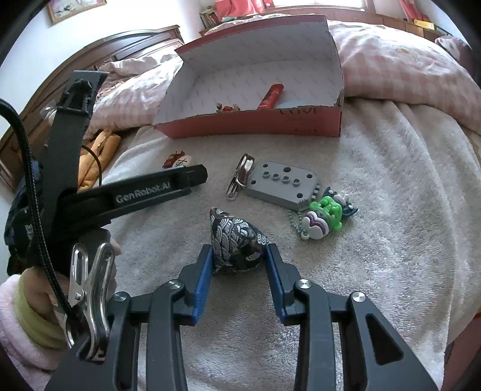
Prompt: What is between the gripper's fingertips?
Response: a dark, shiny, patterned object

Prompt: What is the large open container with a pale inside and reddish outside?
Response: a box

Prompt: The thing located at column 236, row 241: how wide?
Response: 36 mm

Prompt: Looking at this photo, what's the depth of the red box located at column 249, row 125?
Response: 212 mm

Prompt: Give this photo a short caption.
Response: Hand-held gripper over small items on a bed

